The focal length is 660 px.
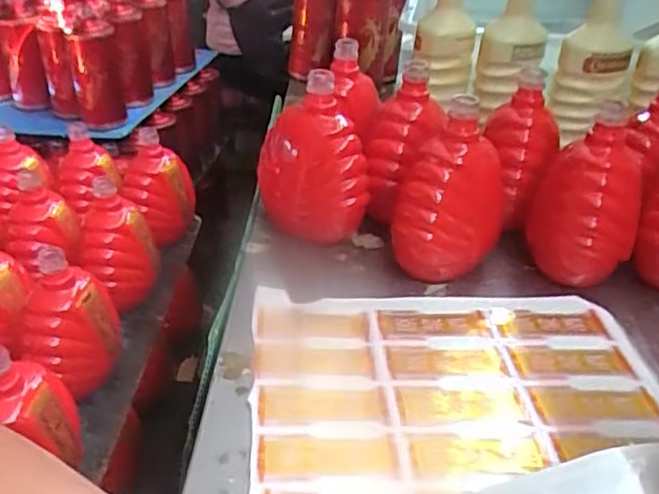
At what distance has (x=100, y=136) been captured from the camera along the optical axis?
3.930 feet

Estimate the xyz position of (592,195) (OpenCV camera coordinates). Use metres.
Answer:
(0.237, -0.047, 0.610)

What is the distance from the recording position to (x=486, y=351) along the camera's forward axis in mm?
568

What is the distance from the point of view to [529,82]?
2.265 ft

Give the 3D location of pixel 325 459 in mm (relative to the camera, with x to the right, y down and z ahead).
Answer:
(-3, 148, 463)

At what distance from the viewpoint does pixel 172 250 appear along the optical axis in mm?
992

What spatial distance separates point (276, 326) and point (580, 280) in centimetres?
29.7

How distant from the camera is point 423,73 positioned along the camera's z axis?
697mm

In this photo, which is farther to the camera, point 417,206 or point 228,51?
point 228,51

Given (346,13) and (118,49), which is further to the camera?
(118,49)

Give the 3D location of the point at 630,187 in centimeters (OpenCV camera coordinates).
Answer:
(27.3, -5.4, 61.6)

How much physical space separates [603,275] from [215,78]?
3.992 ft

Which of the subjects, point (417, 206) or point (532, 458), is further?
point (417, 206)

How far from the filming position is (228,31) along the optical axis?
1733 mm

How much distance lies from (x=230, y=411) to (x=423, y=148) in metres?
0.30

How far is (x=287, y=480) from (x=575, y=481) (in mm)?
181

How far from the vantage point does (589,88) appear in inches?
30.68

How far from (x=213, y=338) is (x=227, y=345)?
0.047 feet

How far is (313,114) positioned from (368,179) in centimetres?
9.0

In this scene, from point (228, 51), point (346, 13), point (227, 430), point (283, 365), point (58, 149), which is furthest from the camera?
point (228, 51)

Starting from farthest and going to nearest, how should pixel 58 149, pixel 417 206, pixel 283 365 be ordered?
pixel 58 149, pixel 417 206, pixel 283 365

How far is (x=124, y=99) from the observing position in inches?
48.20

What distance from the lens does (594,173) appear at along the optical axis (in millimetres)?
603
